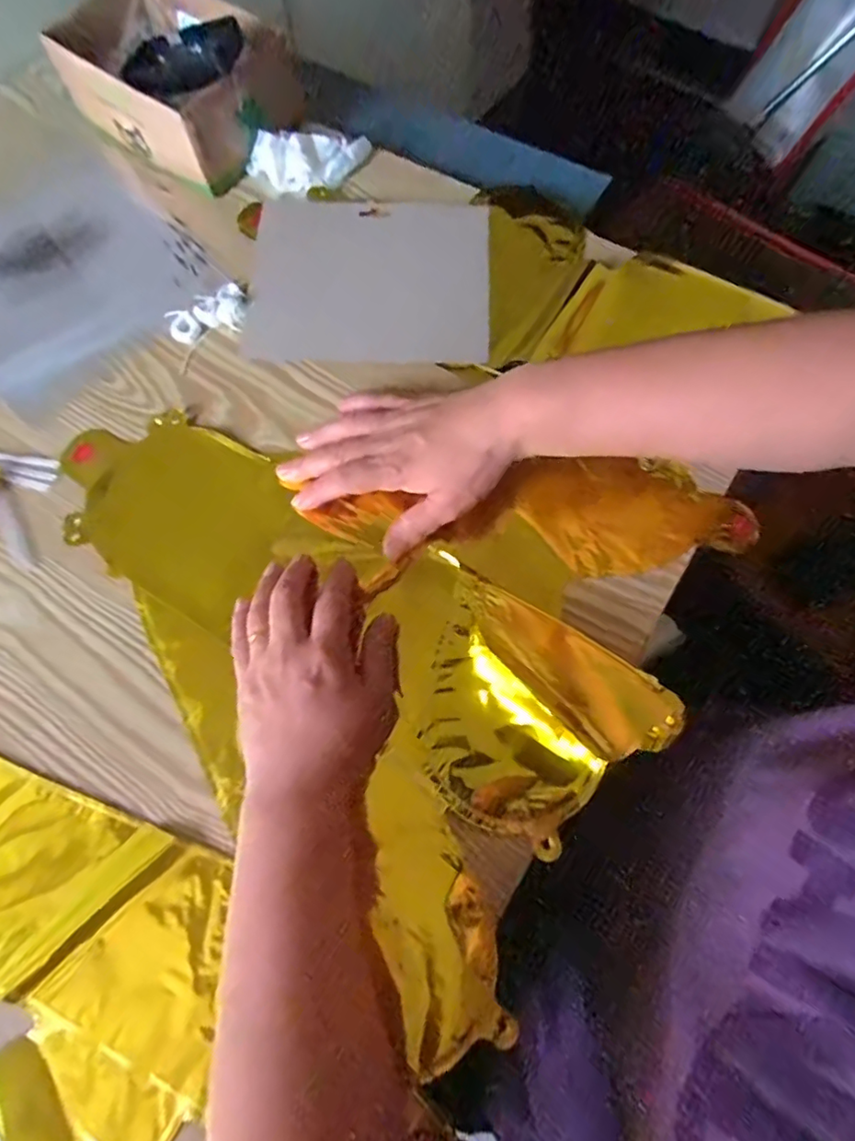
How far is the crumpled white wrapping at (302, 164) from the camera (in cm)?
50.3
